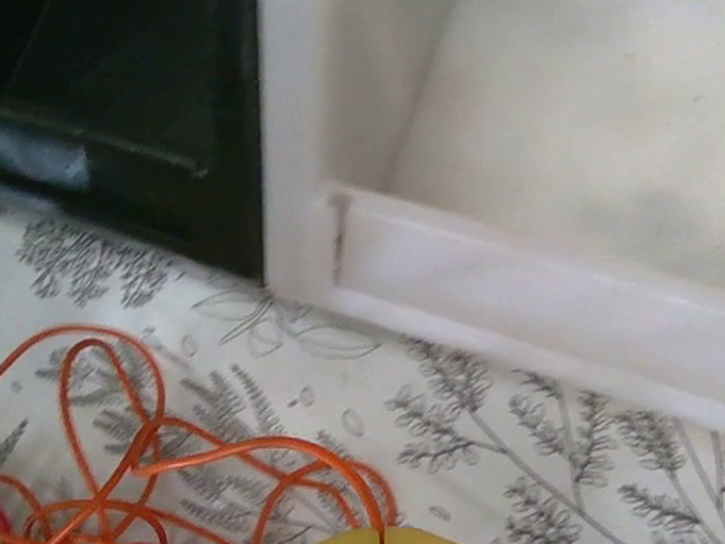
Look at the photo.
**Could you figure out which of the spot at (509, 404) and the spot at (530, 309) is farther away?
(A) the spot at (509, 404)
(B) the spot at (530, 309)**
A

**Camera-to-spot at (187, 119) range?
(A) 13 inches
(B) 8 inches**
B

**How do the spot at (525, 32) and the spot at (373, 91) compare, which is closer to the camera?
(A) the spot at (373, 91)
(B) the spot at (525, 32)**
A

